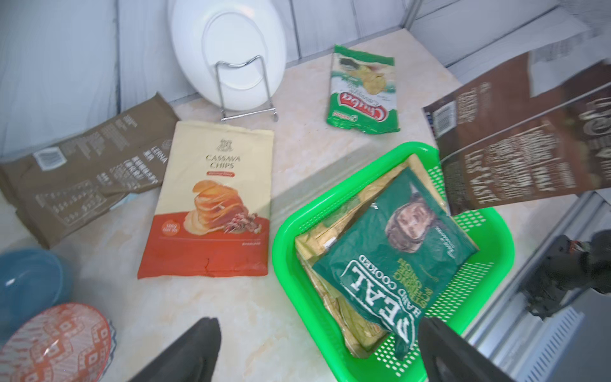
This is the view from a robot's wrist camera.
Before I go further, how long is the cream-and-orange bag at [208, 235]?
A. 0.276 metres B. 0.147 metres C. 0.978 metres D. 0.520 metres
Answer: A
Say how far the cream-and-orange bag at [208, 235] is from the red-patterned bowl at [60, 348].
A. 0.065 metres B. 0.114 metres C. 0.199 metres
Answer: C
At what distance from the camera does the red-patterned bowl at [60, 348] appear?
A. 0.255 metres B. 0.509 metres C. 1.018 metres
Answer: A
